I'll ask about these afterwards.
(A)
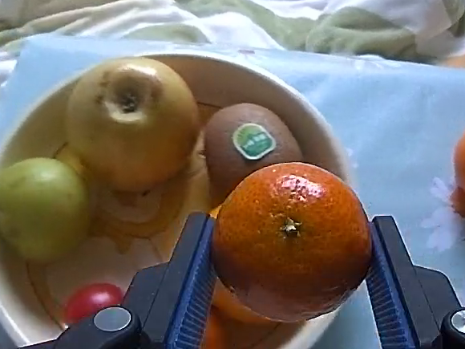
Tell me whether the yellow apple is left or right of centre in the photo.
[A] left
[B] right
[A] left
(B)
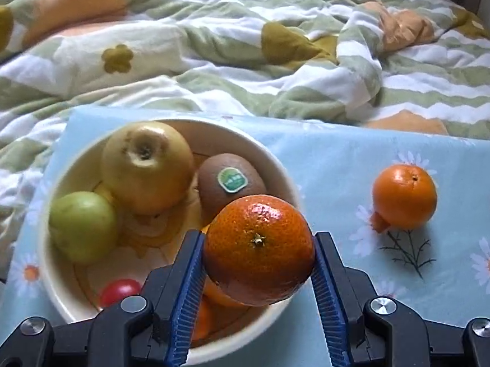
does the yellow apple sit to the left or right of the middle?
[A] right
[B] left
[B] left
